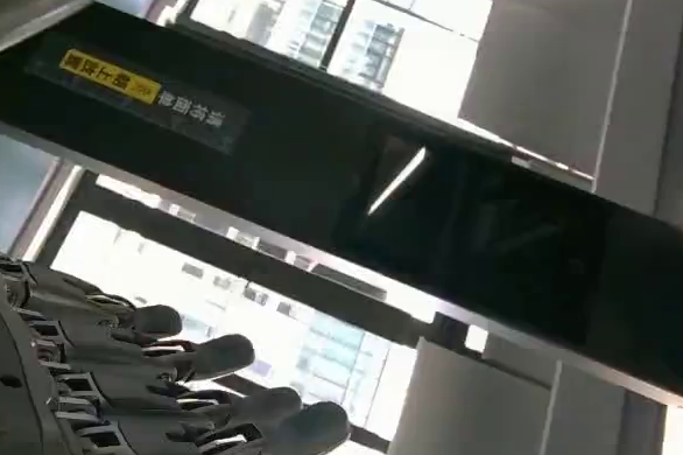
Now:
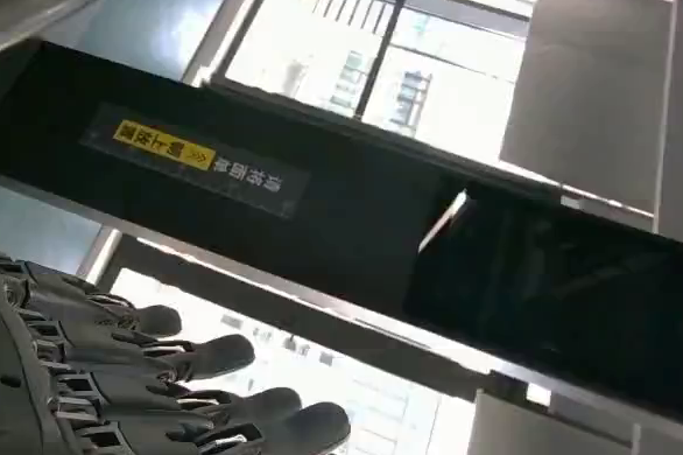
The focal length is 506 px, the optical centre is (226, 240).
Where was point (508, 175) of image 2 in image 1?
[463, 133]
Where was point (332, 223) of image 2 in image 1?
[271, 160]
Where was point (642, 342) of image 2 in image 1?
[541, 278]
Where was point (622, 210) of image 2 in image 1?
[568, 172]
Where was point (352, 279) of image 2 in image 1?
[287, 213]
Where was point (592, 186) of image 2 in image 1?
[541, 148]
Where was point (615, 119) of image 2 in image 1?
[570, 84]
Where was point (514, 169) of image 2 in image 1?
[471, 128]
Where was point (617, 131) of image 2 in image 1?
[570, 95]
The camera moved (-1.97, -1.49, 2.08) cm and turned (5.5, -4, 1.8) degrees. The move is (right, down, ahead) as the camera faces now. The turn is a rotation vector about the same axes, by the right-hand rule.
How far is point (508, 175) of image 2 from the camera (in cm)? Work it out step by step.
Match in image 1: (463, 133)
Lens distortion: small
Corrected for the turn = (463, 133) rotated by (-5.5, 4, -1.8) degrees = (500, 172)
Shift in x = 500 - 508 = -8 px, too small to triangulate
Depth by eye ≈ 290.2 cm
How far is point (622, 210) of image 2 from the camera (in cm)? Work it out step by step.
Match in image 1: (568, 172)
Lens distortion: small
Corrected for the turn = (568, 172) rotated by (-5.5, 4, -1.8) degrees = (617, 207)
Shift in x = 617 - 622 = -5 px, too small to triangulate
Depth by eye ≈ 273.6 cm
